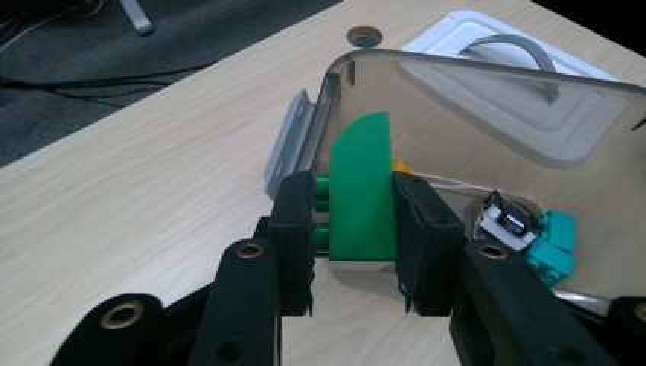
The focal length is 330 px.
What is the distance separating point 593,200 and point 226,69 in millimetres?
421

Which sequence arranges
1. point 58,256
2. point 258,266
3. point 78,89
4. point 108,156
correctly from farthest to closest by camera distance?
point 78,89 → point 108,156 → point 58,256 → point 258,266

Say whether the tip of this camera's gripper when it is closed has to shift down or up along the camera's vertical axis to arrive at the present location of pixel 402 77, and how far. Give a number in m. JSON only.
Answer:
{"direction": "up", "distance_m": 0.090}

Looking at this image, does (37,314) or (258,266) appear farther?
(37,314)

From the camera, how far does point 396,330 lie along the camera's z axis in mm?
268

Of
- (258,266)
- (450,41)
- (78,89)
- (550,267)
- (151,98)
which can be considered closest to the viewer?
(258,266)

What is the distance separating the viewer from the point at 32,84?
4.244 ft

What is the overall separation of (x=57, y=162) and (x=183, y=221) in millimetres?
172

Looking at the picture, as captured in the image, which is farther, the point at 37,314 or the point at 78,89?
the point at 78,89

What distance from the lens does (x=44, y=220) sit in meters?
0.323

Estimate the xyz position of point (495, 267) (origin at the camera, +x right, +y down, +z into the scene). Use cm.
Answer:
(3.3, 1.6, 6.3)

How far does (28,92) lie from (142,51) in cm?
44.8

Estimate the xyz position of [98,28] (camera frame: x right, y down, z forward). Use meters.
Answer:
(-1.008, -0.697, 1.473)

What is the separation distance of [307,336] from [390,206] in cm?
21.0

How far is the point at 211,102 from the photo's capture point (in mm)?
398

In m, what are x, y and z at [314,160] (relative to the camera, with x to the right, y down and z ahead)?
(-0.005, -0.014, 0.204)

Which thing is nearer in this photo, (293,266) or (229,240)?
(293,266)

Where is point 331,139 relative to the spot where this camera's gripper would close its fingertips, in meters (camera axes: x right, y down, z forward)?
(-0.003, -0.040, 0.131)

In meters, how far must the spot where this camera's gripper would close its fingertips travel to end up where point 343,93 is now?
0.160

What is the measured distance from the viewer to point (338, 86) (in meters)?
0.241

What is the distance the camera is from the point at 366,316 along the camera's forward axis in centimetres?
27.4

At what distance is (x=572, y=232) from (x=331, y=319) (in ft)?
0.696

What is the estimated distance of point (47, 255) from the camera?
0.305m

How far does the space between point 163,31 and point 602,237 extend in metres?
1.672

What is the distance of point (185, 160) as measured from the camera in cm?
35.6

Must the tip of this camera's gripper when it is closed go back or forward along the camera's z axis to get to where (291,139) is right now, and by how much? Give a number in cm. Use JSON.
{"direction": "forward", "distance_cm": 11.6}

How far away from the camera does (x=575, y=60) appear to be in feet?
1.345
